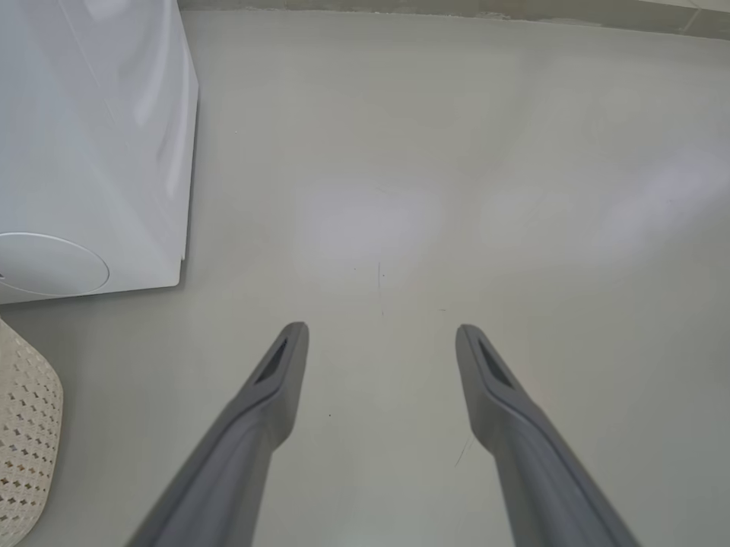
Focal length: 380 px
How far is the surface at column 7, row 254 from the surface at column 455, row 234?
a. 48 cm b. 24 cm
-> a
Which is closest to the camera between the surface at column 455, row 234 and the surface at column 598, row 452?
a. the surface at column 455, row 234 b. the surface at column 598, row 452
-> b
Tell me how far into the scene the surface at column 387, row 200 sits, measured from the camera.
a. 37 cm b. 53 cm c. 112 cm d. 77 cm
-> b
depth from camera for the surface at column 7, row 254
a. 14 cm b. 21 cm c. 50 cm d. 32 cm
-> d
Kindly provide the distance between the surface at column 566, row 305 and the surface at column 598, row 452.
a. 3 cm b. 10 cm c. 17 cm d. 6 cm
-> c
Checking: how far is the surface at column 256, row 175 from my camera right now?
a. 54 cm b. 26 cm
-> a
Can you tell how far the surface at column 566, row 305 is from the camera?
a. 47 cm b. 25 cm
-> a
